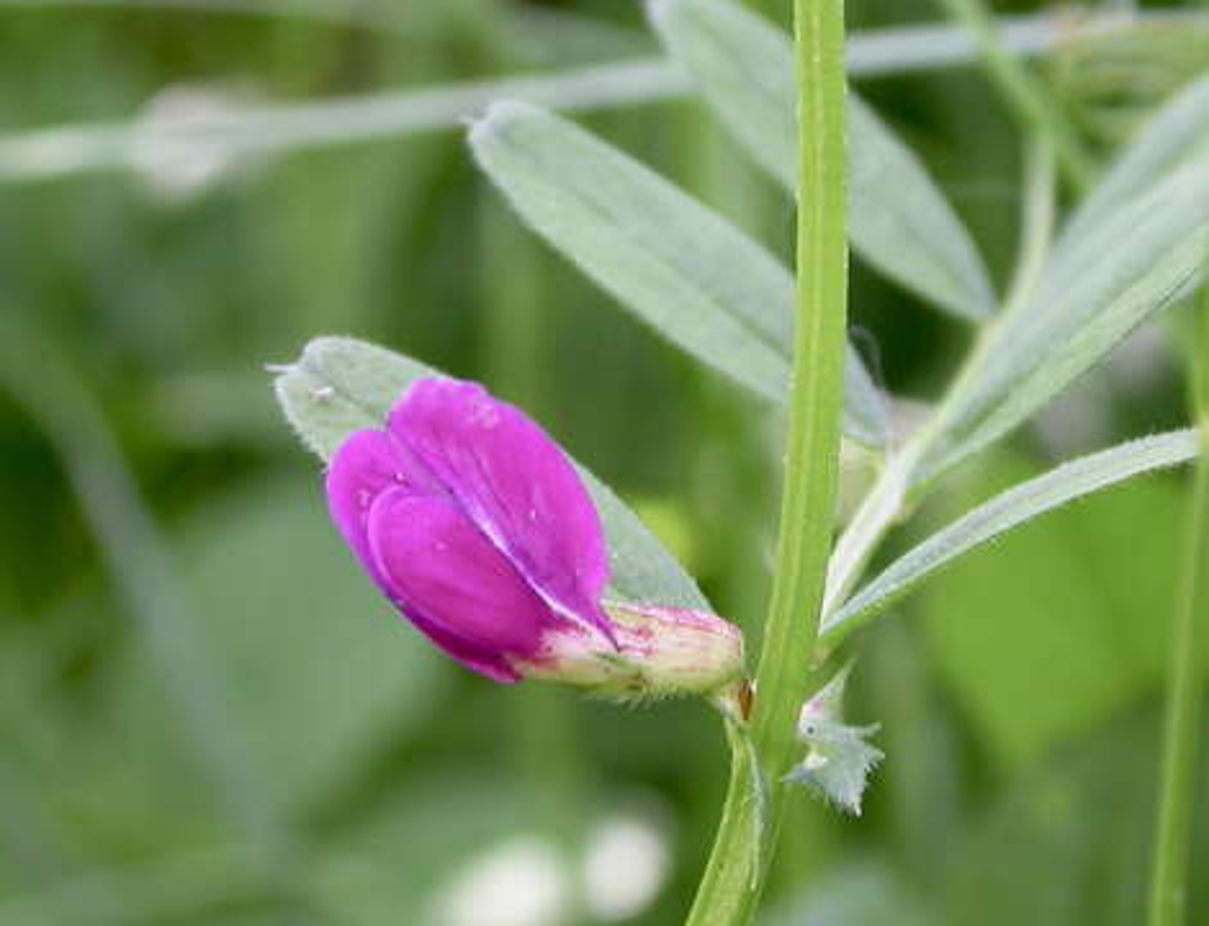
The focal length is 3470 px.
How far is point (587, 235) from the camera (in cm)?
14.7
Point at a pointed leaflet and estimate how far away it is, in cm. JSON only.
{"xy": [369, 399], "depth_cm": 13.4}
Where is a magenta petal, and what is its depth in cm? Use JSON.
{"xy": [513, 490], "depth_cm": 11.6}
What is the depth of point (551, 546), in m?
0.117
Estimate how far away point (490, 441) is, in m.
0.115
